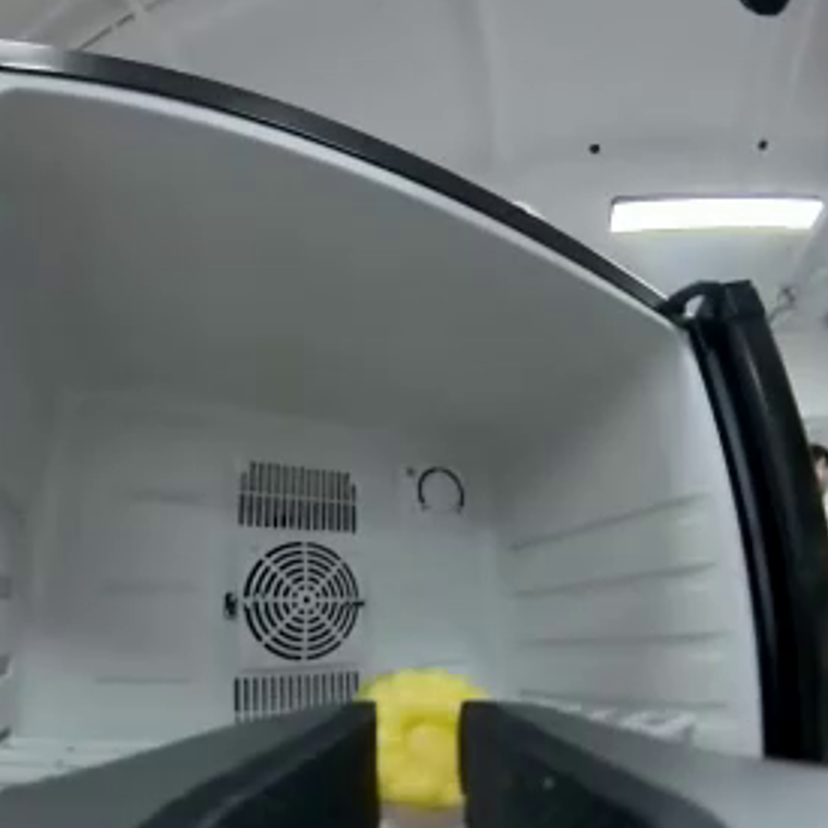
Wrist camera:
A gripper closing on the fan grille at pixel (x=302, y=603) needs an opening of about 8 cm.
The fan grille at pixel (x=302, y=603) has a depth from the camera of 30 cm.
